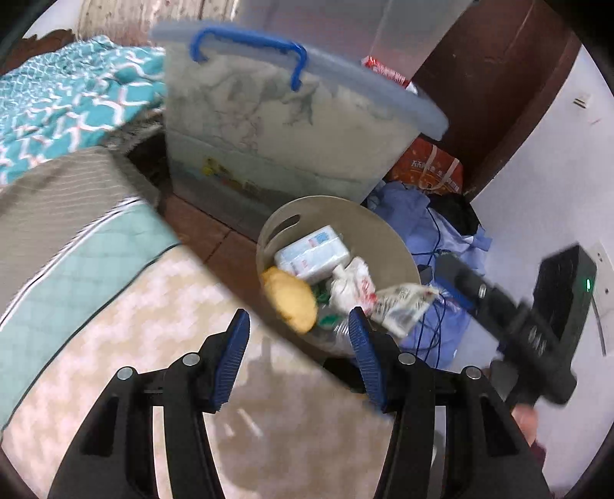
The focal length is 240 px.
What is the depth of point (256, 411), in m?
0.133
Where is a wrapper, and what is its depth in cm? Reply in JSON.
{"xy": [403, 303], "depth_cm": 25.1}
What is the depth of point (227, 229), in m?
0.493
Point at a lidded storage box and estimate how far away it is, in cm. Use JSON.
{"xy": [276, 127], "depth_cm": 26.0}
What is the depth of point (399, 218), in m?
0.603
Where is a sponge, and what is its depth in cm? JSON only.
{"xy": [292, 299], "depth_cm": 24.9}
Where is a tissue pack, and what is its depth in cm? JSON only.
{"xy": [313, 253], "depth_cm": 30.6}
